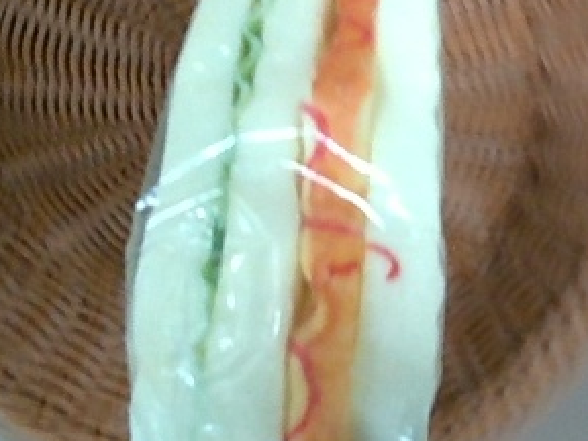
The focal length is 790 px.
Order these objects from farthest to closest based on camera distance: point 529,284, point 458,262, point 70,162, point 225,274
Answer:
point 70,162
point 458,262
point 529,284
point 225,274

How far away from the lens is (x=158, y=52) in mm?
300

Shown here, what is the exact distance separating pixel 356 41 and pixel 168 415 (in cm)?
6.6

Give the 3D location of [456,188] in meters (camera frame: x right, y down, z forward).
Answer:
(0.060, -0.012, 0.286)

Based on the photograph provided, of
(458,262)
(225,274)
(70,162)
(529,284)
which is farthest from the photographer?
(70,162)

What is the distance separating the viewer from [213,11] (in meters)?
0.14

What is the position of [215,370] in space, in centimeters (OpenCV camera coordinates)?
(-1.1, 2.2, 12.0)

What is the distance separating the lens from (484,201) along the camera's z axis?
0.28 meters

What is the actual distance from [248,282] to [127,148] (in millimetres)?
205

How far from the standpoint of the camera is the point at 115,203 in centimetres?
32.1

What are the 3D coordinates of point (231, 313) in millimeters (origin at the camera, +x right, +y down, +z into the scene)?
(-9, 14, 121)

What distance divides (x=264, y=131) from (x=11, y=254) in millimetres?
230

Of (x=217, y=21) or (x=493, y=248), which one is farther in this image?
(x=493, y=248)

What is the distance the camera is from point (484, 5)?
0.857 feet

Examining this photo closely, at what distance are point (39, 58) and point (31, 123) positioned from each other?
0.03 m

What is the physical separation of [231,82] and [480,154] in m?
0.17

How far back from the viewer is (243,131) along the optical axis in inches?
5.00

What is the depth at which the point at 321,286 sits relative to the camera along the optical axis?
0.396 ft

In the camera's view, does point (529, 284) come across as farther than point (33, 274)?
No

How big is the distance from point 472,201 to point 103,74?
14.6 cm

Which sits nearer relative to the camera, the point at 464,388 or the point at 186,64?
the point at 186,64

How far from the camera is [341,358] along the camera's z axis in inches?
4.70

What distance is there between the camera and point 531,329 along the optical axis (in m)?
0.26
